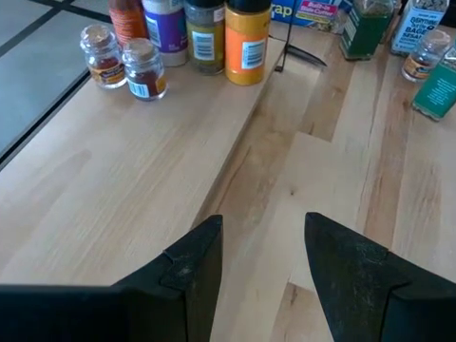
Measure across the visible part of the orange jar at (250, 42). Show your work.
Physical size: about 4.2 cm
Edges: (226, 42), (266, 42)
Size in pixels = 266 - 226 = 40 px
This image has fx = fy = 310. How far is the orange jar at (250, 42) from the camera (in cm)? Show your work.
Depth = focal length * physical size / size in pixels = 310 * 4.2 / 40 = 32.5 cm
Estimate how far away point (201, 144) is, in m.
0.317
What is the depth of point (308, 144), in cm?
37.7
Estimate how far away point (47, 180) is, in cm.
28.9
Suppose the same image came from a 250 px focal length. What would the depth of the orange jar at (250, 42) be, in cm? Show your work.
Depth = focal length * physical size / size in pixels = 250 * 4.2 / 40 = 26.2 cm
